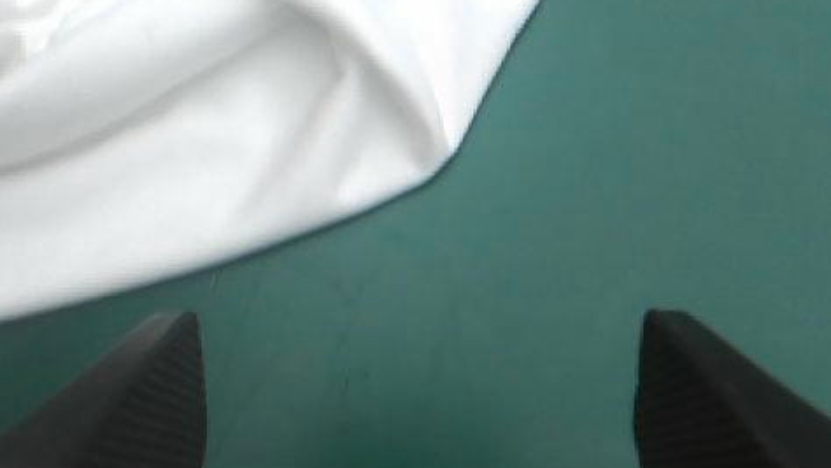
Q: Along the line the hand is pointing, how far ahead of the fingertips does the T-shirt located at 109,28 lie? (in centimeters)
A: 15.1
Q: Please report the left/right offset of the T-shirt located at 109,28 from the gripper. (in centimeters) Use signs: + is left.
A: 9.0
